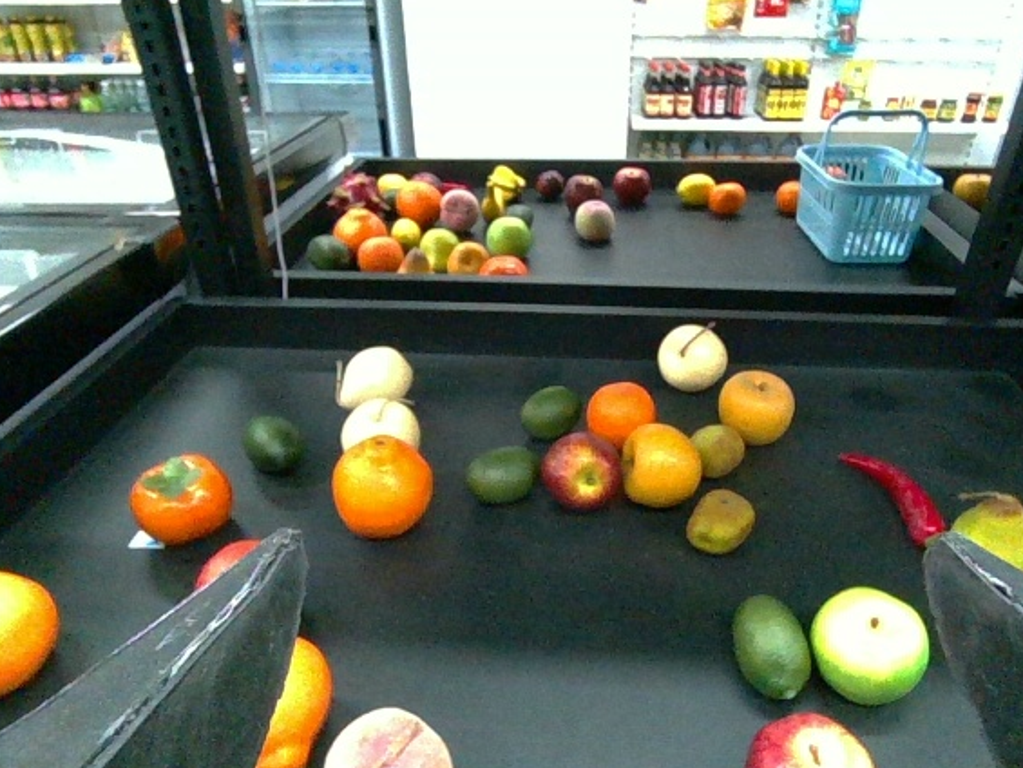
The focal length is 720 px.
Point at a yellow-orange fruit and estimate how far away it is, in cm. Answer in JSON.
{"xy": [661, 464], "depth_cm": 71.4}
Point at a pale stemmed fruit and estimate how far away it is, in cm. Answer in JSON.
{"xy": [692, 357], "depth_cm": 91.7}
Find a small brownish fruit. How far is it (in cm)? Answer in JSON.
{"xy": [719, 520], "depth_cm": 68.3}
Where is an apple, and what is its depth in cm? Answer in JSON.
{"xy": [582, 471], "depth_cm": 72.4}
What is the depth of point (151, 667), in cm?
7.1
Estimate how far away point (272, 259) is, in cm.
119.1
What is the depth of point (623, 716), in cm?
55.0
